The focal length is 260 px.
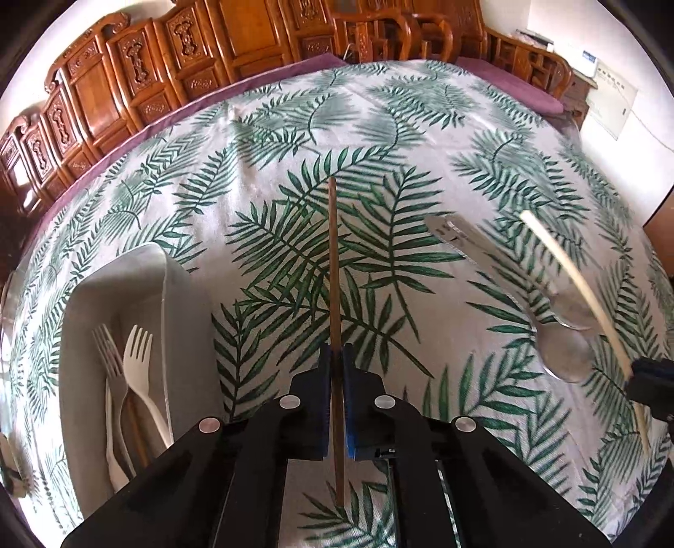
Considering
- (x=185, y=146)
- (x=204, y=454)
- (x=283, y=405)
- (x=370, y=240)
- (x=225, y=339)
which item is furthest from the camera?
(x=185, y=146)

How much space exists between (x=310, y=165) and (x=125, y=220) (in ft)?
0.762

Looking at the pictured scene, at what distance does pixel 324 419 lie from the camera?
0.249 ft

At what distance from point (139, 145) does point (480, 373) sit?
0.593 metres

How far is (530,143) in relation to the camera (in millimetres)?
229

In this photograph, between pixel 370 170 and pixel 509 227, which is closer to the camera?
pixel 509 227

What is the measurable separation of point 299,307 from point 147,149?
0.423m

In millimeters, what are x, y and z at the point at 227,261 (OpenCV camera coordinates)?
(-80, -18, 179)

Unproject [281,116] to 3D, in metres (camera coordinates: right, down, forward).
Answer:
(-0.071, -0.222, 0.279)

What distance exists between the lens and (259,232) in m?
0.188

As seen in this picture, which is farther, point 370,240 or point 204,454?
point 370,240

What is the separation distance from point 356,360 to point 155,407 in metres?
0.128

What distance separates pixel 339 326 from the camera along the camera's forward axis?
135 mm

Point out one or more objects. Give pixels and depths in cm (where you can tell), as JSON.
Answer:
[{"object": "pale chopstick", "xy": [581, 290]}, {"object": "grey utensil tray", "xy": [139, 278], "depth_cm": 14.3}, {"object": "dark brown chopstick", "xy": [332, 261], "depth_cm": 15.4}]

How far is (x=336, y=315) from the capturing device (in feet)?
0.455

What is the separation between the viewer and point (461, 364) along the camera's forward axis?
0.132m

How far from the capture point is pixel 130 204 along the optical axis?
0.792ft

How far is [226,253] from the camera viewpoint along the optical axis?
7.20 inches
